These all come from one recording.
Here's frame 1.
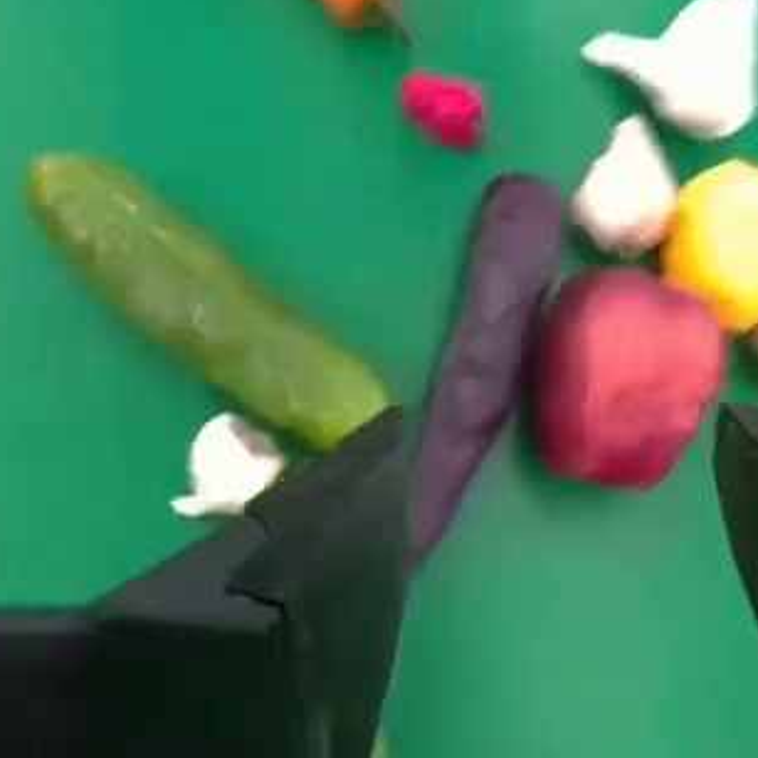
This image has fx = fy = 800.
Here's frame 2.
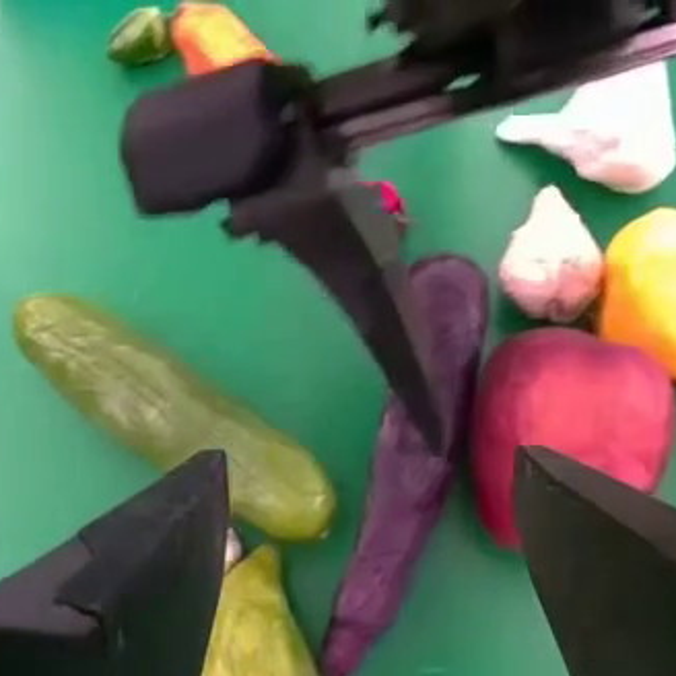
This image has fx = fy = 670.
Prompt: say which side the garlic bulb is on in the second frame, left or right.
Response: right

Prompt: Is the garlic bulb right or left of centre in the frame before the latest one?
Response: right

